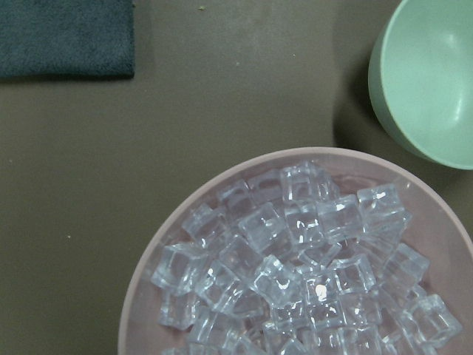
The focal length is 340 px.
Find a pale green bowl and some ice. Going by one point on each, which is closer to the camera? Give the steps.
Pale green bowl: pixel (421, 63), depth ≈ 28.1 cm
Ice: pixel (178, 271), depth ≈ 20.0 cm
Compare the depths: 20.0 < 28.1
Closer to the camera: ice
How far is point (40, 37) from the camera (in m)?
0.237
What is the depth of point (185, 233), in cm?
20.6
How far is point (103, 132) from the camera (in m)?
0.256
